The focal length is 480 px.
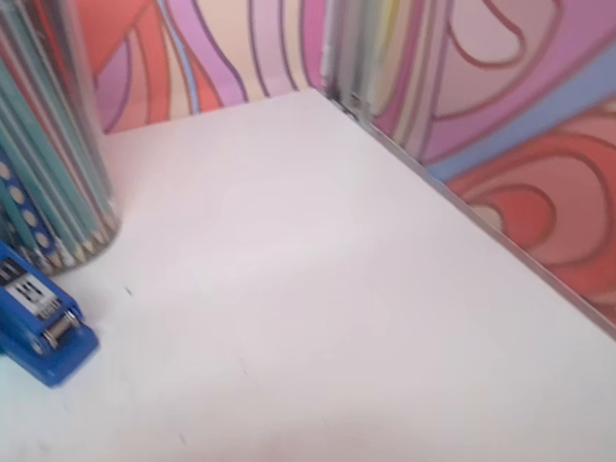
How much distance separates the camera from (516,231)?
36.2 cm

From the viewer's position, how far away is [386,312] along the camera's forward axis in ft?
0.849

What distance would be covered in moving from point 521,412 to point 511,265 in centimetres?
9.8

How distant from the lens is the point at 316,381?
220mm

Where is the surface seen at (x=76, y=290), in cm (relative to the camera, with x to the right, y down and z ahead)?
(-12.8, 3.0, 24.4)

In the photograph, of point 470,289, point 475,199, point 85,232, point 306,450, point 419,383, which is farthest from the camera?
point 475,199

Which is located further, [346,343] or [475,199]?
[475,199]

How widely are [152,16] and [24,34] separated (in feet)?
0.700

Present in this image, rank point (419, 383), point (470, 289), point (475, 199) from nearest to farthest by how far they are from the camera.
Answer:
point (419, 383) → point (470, 289) → point (475, 199)

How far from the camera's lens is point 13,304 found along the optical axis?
188 millimetres

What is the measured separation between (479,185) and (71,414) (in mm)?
306

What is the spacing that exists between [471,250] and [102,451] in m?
0.227

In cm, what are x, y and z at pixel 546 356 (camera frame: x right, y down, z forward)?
(10.4, 5.5, 25.2)

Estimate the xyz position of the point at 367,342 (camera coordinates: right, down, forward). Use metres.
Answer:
(0.025, 0.050, 0.241)

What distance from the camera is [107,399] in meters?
0.198

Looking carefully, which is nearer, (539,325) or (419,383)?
(419,383)

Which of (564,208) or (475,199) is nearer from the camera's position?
(564,208)

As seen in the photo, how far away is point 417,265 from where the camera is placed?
0.960 feet

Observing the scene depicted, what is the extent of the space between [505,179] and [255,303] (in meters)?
0.197

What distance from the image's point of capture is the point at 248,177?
344mm

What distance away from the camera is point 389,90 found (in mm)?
441

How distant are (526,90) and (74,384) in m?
0.300

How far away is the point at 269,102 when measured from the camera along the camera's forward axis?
1.421 ft
